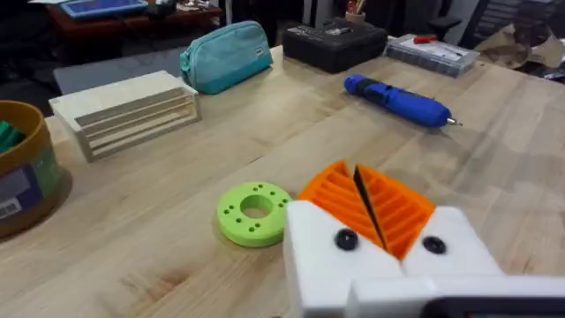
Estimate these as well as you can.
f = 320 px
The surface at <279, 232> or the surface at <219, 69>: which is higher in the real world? surface at <219, 69>
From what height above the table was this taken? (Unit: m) 0.287
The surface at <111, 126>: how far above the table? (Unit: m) 0.027
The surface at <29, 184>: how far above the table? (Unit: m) 0.056
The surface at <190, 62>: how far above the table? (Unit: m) 0.060
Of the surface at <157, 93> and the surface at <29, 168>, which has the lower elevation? surface at <157, 93>
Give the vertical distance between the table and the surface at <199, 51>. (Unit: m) 0.076
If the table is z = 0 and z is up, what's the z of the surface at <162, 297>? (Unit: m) 0.000
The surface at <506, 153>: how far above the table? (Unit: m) 0.000
